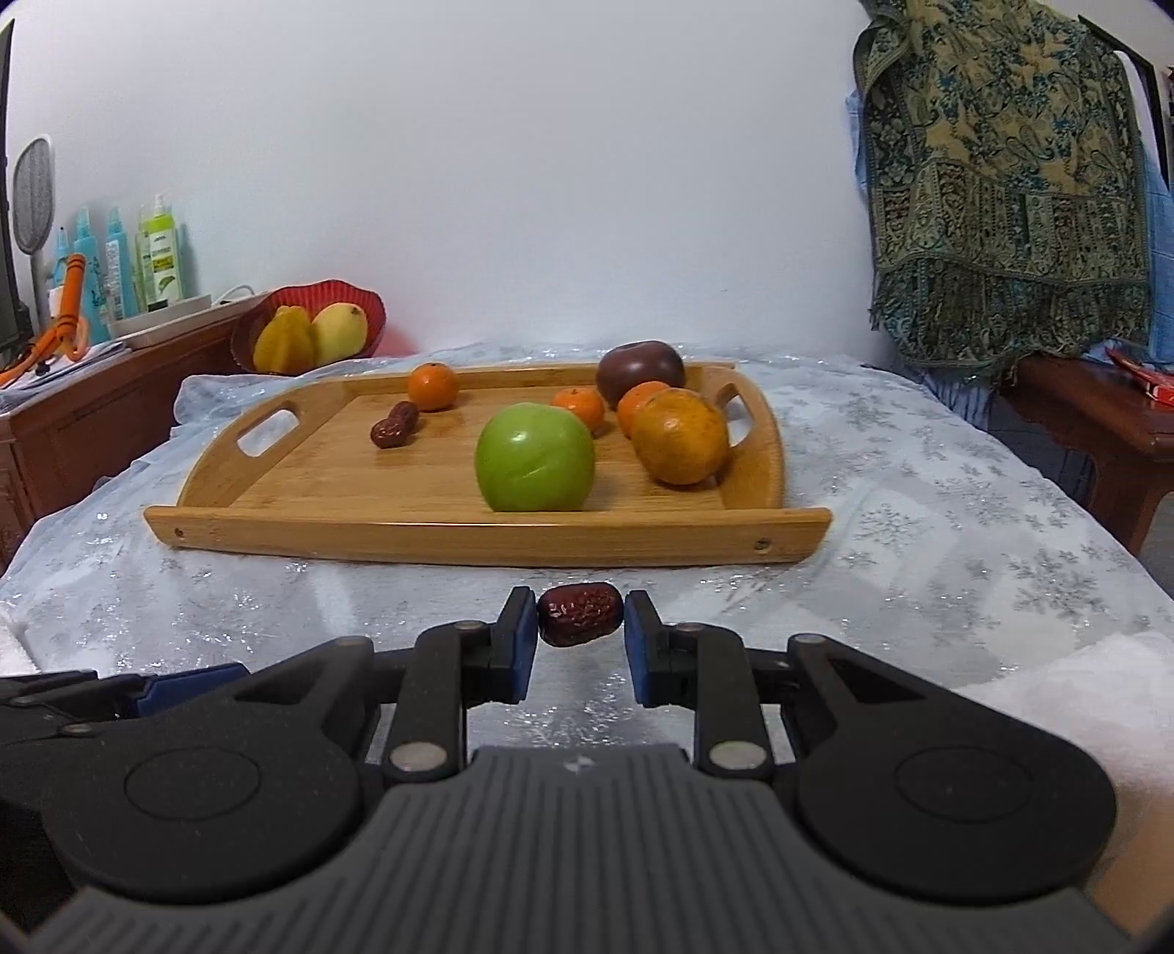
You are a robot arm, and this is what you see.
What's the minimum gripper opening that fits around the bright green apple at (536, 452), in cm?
Approx. 5.7 cm.

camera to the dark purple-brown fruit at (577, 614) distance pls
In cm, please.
Approx. 13.1 cm.

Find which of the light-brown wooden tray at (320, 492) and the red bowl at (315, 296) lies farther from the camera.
The red bowl.

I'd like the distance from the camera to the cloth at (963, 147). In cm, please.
Approx. 49.2 cm.

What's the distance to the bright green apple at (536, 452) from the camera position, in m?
Approx. 0.243 m.

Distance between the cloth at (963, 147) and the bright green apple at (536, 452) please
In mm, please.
Approx. 711 mm.

